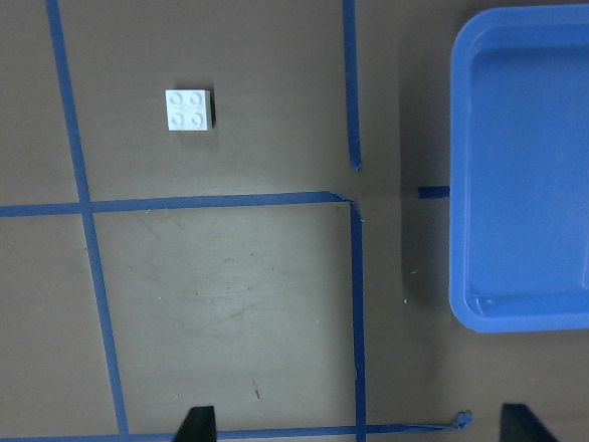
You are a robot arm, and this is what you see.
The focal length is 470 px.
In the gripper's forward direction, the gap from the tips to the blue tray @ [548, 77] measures 26cm.
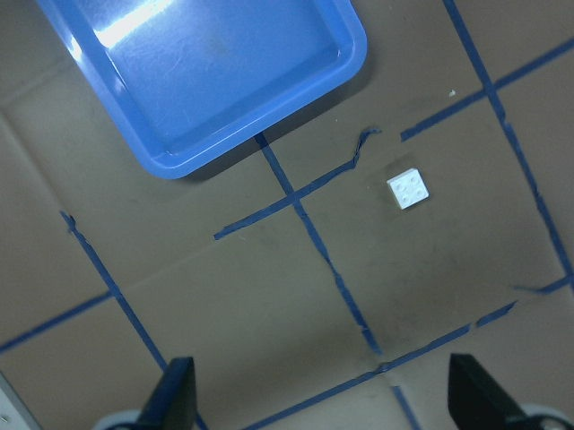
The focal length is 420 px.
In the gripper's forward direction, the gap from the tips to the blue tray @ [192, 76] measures 31cm.
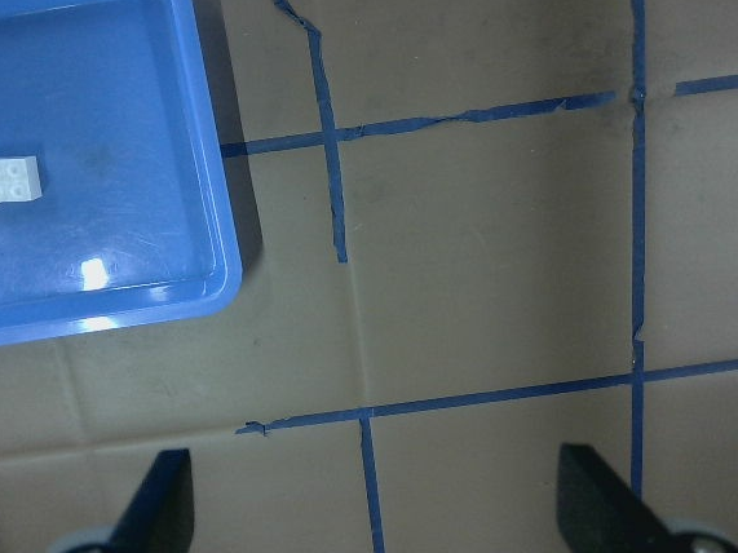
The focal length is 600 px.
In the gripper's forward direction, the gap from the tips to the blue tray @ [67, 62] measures 30cm.
